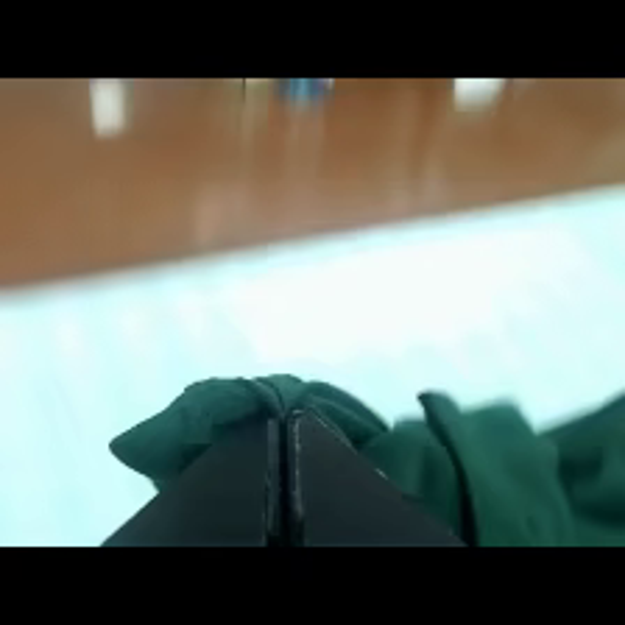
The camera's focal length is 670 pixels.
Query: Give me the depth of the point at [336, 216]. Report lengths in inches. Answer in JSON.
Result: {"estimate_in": 40.8}
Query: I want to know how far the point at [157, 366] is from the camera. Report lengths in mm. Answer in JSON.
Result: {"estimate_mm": 809}
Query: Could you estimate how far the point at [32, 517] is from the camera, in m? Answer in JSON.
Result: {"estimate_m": 0.663}
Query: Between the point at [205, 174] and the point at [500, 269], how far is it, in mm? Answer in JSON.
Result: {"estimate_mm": 479}
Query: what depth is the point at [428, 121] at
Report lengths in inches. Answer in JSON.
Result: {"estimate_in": 48.7}
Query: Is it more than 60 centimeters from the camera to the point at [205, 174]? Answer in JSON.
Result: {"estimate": true}
